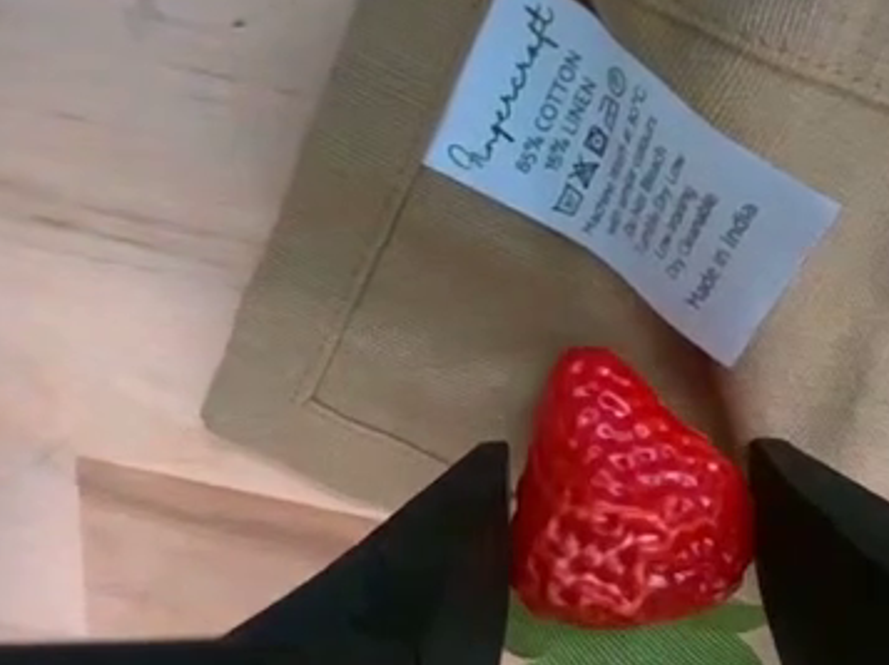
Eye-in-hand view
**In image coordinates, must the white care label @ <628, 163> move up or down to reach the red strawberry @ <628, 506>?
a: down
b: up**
a

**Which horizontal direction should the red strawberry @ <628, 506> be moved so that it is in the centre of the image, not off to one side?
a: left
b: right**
a

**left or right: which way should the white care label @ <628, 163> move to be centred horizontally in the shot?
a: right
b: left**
b

